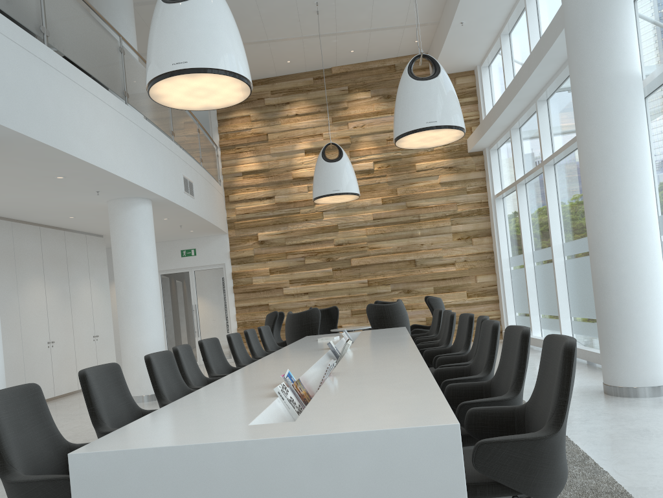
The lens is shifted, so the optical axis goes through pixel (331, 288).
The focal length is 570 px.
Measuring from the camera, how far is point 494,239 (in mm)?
12805

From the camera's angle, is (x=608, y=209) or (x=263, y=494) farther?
(x=608, y=209)

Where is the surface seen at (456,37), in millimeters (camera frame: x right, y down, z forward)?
(2474, -4948, 11340)

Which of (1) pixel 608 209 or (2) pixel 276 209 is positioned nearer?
(1) pixel 608 209

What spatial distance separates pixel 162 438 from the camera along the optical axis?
7.63ft

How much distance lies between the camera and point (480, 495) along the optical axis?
234 centimetres

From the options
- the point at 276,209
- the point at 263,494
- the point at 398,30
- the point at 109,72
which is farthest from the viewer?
the point at 276,209

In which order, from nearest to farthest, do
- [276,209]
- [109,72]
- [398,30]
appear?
[109,72]
[398,30]
[276,209]

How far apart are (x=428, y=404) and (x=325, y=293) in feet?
36.2

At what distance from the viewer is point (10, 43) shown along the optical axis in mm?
5413

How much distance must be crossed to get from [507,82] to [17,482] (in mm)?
11118

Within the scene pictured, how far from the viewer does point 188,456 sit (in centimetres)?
217

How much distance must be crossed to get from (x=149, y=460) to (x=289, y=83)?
1274 centimetres

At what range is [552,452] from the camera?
2.27 m

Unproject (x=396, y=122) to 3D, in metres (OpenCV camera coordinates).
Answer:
(0.79, -2.00, 6.94)

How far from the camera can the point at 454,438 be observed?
2078mm

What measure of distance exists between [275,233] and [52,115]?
25.7ft

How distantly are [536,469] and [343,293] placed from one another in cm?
1122

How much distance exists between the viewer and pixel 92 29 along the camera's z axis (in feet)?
23.5

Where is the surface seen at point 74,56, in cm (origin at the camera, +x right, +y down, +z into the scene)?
(-298, -269, 665)

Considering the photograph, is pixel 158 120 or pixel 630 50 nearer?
pixel 630 50

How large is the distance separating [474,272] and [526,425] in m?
10.7

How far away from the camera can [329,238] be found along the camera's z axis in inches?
532
